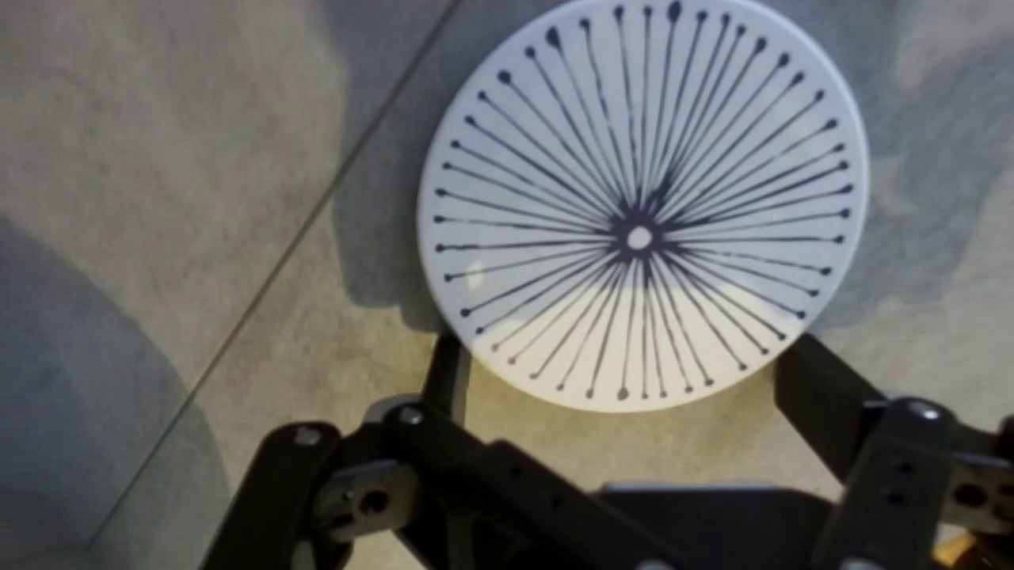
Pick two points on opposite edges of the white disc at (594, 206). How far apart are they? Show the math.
Actual span ~ 10.0 cm
Edge pixels: (417, 206), (867, 206)
Span in pixels = 867 - 417 = 450 px
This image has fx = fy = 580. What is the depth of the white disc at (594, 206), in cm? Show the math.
Distance from the camera = focal length * actual span / span in pixels = 580 * 10.0 / 450 = 12.9 cm
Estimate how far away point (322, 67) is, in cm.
12.7
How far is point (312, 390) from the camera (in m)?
0.164
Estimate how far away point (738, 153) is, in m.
0.125
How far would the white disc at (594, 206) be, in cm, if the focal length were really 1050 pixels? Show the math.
Distance from the camera = focal length * actual span / span in pixels = 1050 * 10.0 / 450 = 23.3 cm
